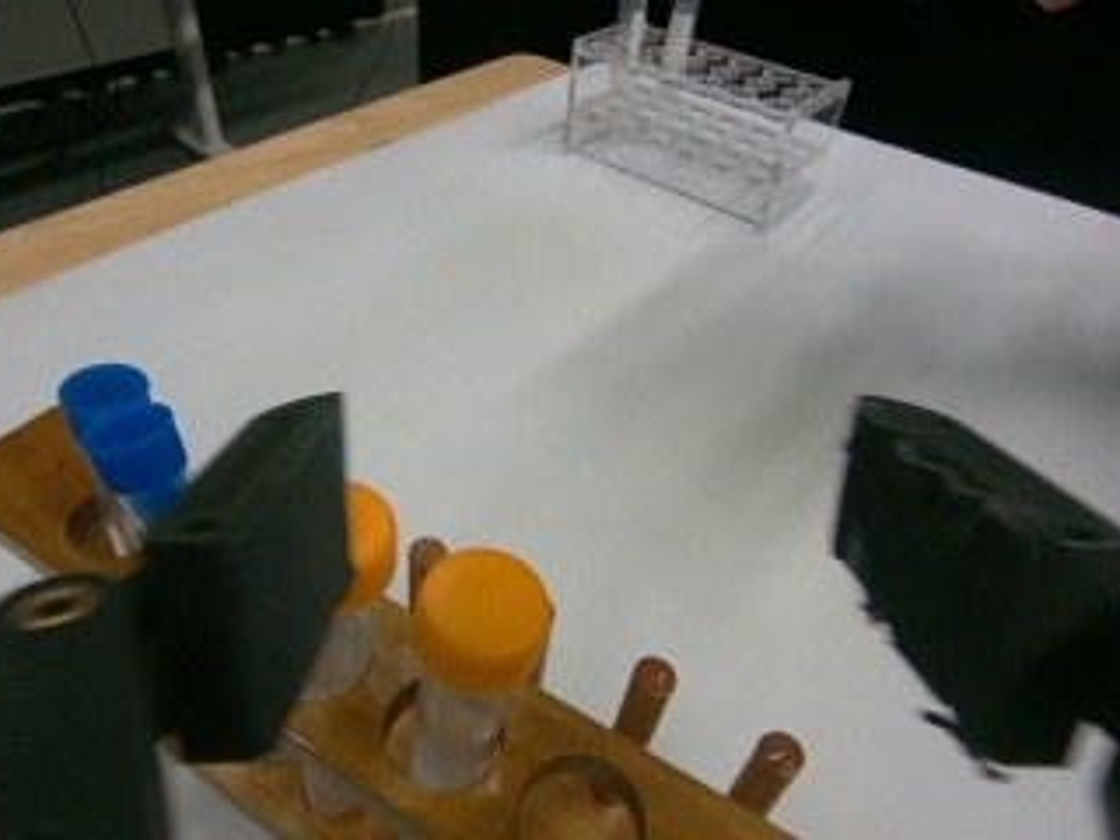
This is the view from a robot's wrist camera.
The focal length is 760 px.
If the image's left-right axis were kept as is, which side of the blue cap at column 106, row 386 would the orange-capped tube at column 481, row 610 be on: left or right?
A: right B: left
A
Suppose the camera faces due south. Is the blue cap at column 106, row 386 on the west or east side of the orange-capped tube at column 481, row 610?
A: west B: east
B
